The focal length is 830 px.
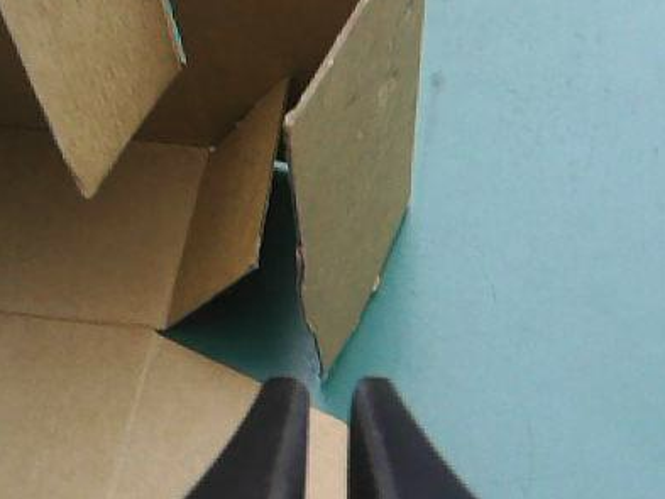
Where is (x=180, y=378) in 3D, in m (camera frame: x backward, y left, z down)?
(-0.355, 0.064, 0.054)

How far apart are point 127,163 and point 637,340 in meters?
0.247

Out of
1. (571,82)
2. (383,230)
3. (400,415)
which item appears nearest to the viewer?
(400,415)

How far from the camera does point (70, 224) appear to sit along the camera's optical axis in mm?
387

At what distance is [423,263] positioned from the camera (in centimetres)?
38.2

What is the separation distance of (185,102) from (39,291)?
106mm

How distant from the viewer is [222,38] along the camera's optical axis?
324 millimetres

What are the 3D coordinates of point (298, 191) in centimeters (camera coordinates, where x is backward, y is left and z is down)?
(-24.0, 1.0, -1.7)

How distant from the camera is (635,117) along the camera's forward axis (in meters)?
0.419

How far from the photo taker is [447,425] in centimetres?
34.6

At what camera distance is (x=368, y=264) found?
0.353 meters

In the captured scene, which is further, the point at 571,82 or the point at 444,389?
the point at 571,82

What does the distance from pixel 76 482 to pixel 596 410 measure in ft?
0.693

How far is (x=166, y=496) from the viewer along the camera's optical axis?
33.2cm

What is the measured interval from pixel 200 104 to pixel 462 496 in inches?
11.90

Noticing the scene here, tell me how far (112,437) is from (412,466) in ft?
0.895

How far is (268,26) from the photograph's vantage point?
31.5 centimetres

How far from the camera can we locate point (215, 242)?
0.350 meters

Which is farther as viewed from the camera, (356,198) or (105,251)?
(105,251)

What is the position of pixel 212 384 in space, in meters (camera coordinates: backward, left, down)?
(-0.353, 0.051, 0.057)

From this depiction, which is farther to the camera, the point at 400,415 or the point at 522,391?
the point at 522,391

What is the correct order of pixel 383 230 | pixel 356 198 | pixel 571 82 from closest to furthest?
pixel 356 198 → pixel 383 230 → pixel 571 82

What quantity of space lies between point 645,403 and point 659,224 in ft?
0.288
